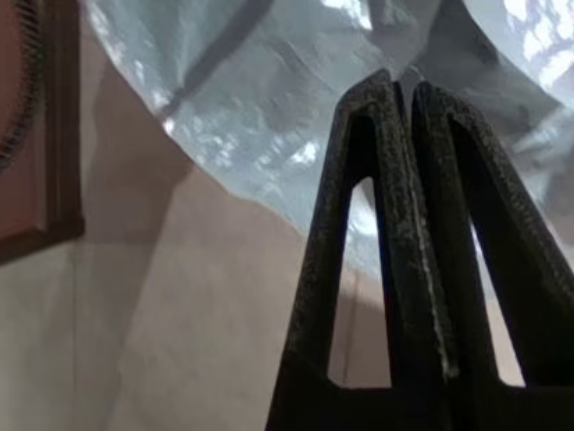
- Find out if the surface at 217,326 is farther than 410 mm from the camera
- yep
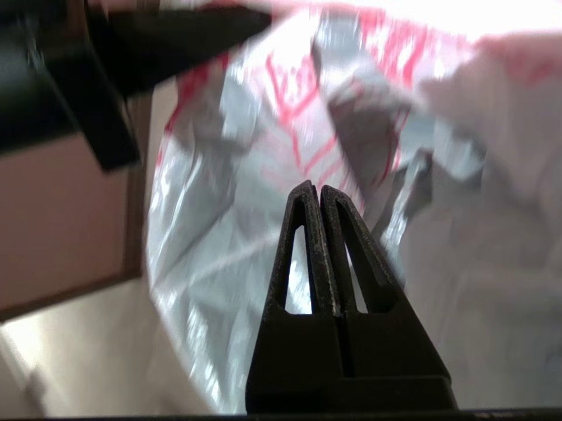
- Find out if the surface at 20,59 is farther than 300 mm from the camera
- nope
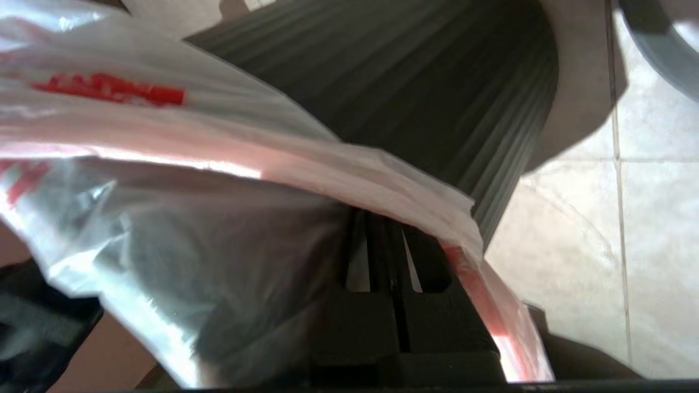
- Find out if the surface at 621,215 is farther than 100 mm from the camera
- yep
